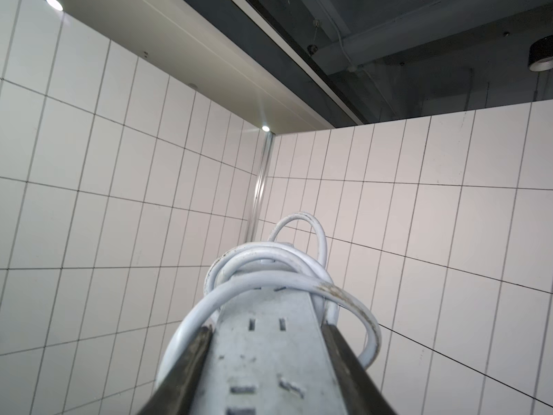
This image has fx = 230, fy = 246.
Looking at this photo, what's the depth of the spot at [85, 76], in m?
0.495 m
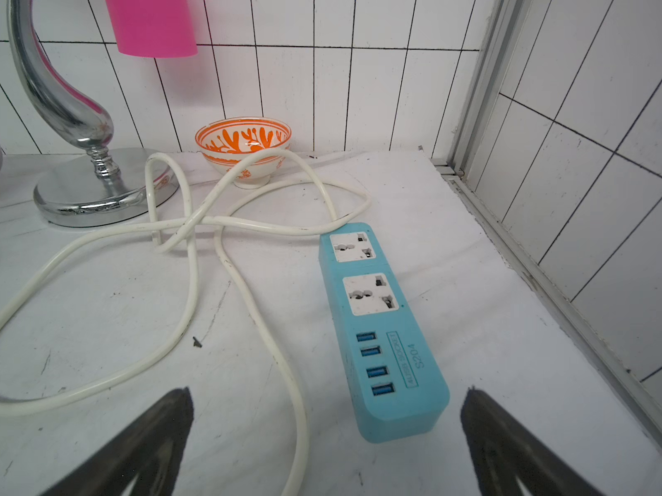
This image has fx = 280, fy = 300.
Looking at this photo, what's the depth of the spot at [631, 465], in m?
0.155 m
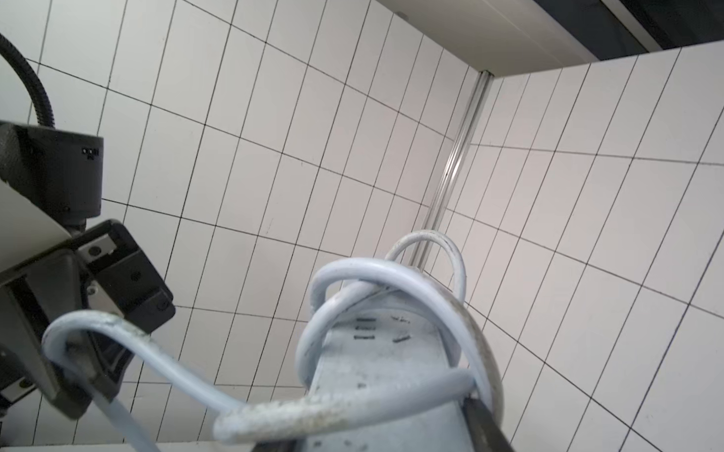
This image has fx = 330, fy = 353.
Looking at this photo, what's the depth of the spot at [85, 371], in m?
0.158 m
